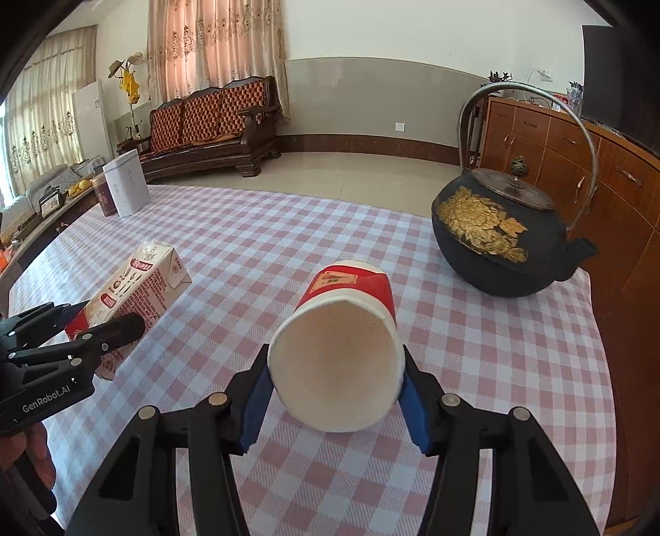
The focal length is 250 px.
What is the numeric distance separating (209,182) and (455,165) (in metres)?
2.238

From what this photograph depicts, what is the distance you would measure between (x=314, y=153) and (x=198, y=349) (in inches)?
95.17

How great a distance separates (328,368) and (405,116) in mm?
2444

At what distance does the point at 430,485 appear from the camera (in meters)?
0.101

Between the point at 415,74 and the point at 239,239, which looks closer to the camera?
the point at 239,239

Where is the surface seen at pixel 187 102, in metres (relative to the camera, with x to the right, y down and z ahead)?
(-1.522, -1.899, 1.805)

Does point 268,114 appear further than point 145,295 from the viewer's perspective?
Yes

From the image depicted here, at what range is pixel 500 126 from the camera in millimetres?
1157

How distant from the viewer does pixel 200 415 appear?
0.065 meters

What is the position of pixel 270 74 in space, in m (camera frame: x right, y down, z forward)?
(-0.575, -1.935, 1.687)

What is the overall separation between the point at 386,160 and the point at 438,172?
478 mm

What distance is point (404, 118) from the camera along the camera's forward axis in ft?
6.164

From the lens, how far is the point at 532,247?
0.144 meters

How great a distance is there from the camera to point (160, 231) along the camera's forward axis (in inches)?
12.68

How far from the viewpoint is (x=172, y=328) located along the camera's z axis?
18.9cm

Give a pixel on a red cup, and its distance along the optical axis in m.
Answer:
(342, 355), 0.099 m

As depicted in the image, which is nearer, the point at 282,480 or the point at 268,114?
the point at 282,480

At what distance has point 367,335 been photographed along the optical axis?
96 mm
